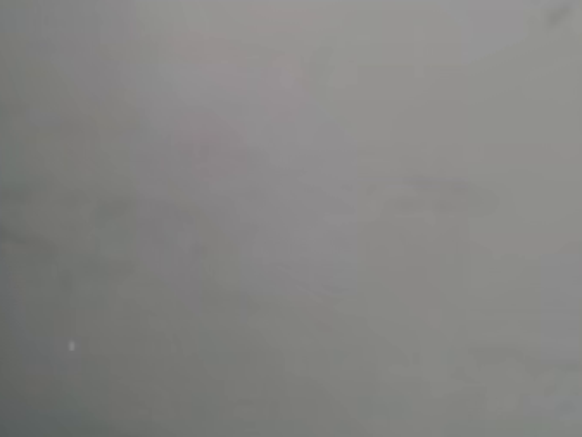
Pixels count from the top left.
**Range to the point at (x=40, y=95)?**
From the lens, the point at (x=40, y=95) is about 70.5 cm away.

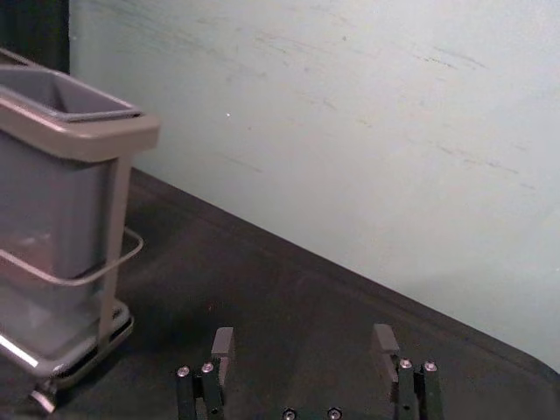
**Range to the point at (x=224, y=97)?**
From the lens, the point at (x=224, y=97) is about 71.3 cm away.

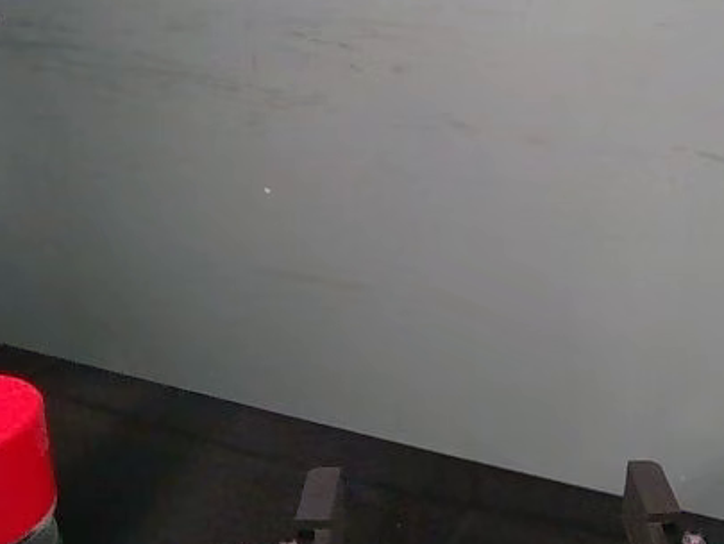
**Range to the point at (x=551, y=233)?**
From the lens, the point at (x=551, y=233) is about 64.0 cm away.

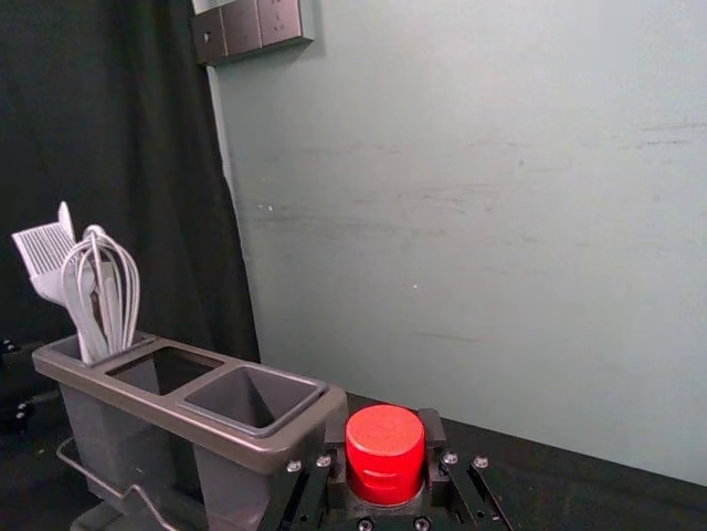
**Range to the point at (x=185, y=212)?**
From the lens, the point at (x=185, y=212) is about 90.4 cm away.

